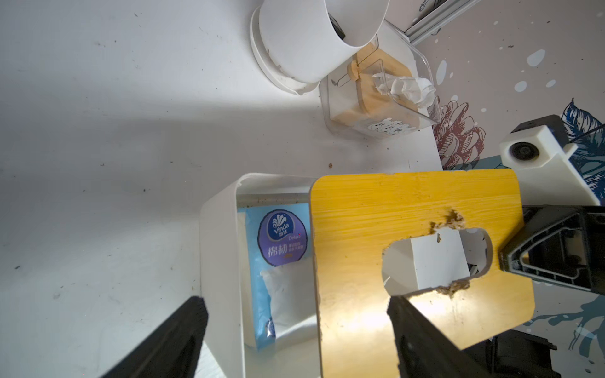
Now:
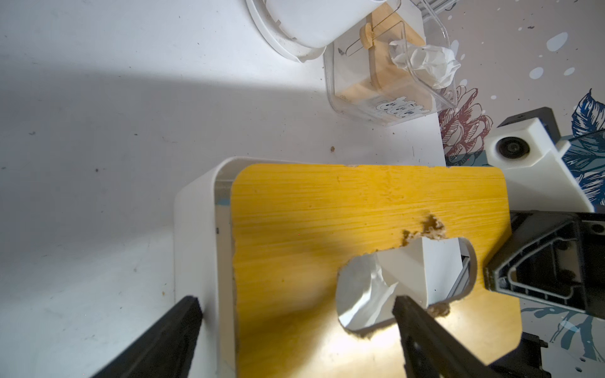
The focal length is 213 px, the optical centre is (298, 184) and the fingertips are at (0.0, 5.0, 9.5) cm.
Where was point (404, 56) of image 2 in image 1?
[385, 86]
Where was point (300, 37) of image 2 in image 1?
[297, 75]
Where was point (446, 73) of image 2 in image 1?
[421, 97]
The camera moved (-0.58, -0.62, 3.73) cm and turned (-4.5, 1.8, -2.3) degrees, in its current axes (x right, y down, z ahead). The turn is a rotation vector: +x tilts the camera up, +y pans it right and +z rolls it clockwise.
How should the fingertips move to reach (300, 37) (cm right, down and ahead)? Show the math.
In image 1: (297, 75)
Lens distortion: small
Corrected for the turn = (297, 75) rotated by (4.5, -1.8, 2.3) degrees = (295, 53)
Disparity in y = 53 - 37 = 16 px
Pixels from centre = 53 - 184 = -131 px
Depth = (focal length × move down - pixels from centre × move ahead) / disparity = (213 × (-0.62) - (-131) × 3.73) / 16 = (-132.06 - (-488.63)) / 16 = 356.57 / 16 = 22.3 cm
Right of the camera ≈ 0.1 cm
Down from the camera ≈ -14.5 cm
From the fingertips = (right, down, depth) - fingertips = (0.1, -14.5, 22.3) - (0.0, 5.0, 9.5) = (0.1, -19.5, 12.8) cm
Between the fingers? no
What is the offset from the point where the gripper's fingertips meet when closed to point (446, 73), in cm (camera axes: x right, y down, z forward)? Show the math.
In image 1: (421, 97)
Lens distortion: small
Corrected for the turn = (421, 97) rotated by (4.5, -1.8, 2.3) degrees = (420, 84)
Disparity in x = 420 - 446 = -26 px
Pixels from centre = 420 - 298 = 122 px
Depth = (focal length × move right - pixels from centre × move ahead) / disparity = (213 × (-0.58) - 122 × 3.73) / (-26) = (-123.54 - 455.06) / (-26) = -578.6 / (-26) = 22.3 cm
Right of the camera ≈ 15.6 cm
Down from the camera ≈ -11.0 cm
From the fingertips = (right, down, depth) - fingertips = (15.6, -11.0, 22.3) - (0.0, 5.0, 9.5) = (15.6, -16.0, 12.8) cm
Between the fingers? no
